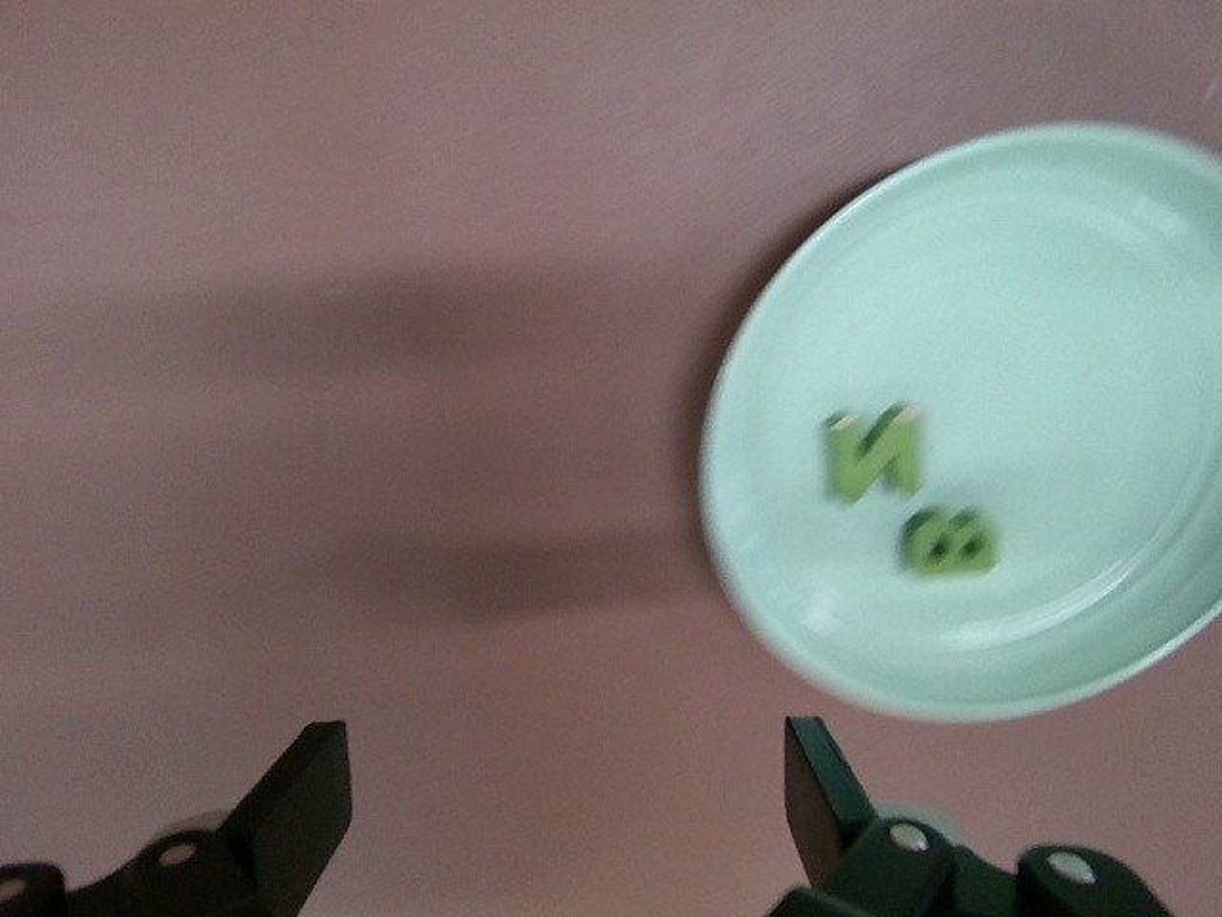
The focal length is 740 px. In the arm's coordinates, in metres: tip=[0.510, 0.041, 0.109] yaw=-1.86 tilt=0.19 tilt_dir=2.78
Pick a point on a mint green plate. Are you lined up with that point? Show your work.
Mint green plate: pixel (1020, 287)
Spot straight below the gripper: (586, 528)
Error right in the picture ≈ 0.145 m
Error up in the picture ≈ 0.086 m
Picture right, in the arm's axes = (cos(yaw), sin(yaw)) = (cos(-1.86), sin(-1.86)) = (-0.285, -0.958)
Picture up, in the arm's axes = (-sin(yaw), cos(yaw)) = (0.958, -0.285)
Move = error right · picture right + error up · picture up = 0.145 · (-0.285, -0.958) + 0.086 · (0.958, -0.285) = (0.041, -0.163) m
Target = tip + move = (0.510, 0.041) + (0.041, -0.163) = (0.551, -0.122) m
Length of the move = √(0.041² + (-0.163)²) = 0.168 m
Lined up (within 0.02 m)? 0.168 ≥ 0.02, so no
